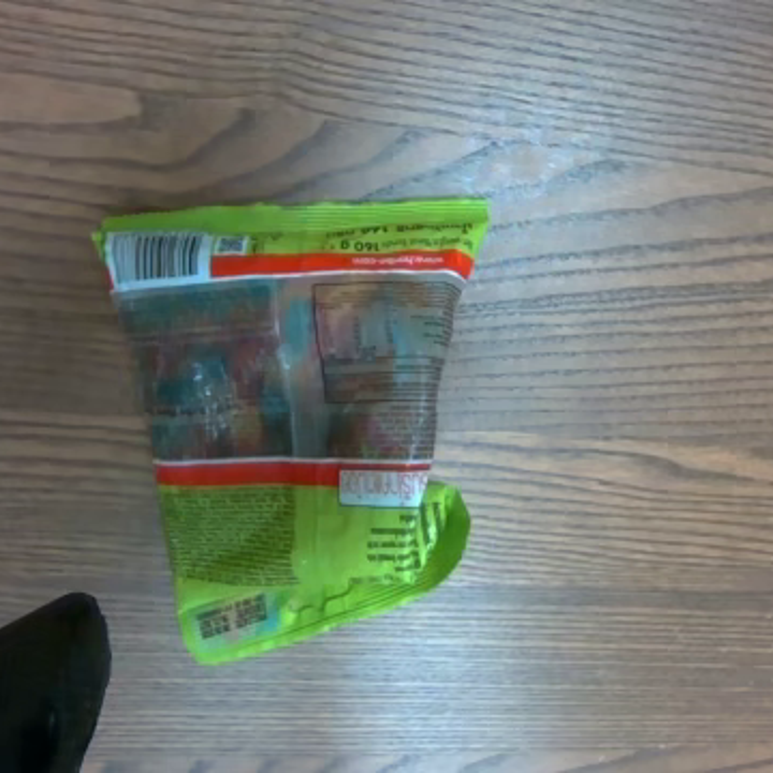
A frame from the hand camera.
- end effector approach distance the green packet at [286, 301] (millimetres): 159
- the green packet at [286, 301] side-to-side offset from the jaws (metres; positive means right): -0.06
